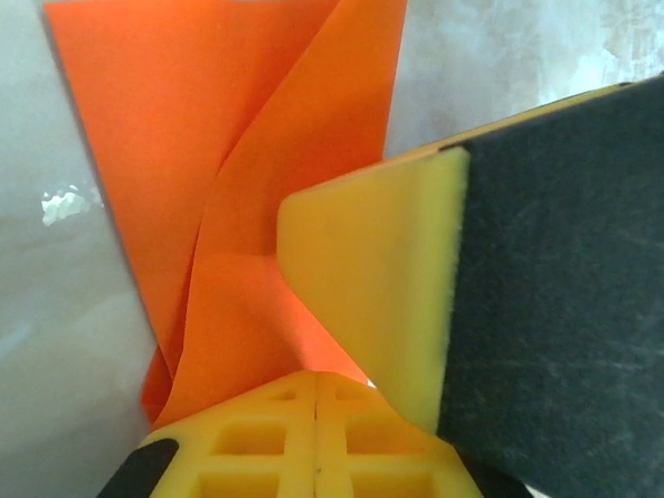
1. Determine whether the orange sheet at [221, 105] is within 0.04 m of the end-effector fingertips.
No
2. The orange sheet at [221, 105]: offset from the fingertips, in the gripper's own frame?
Left: 0.017 m, up: 0.058 m, forward: 0.010 m
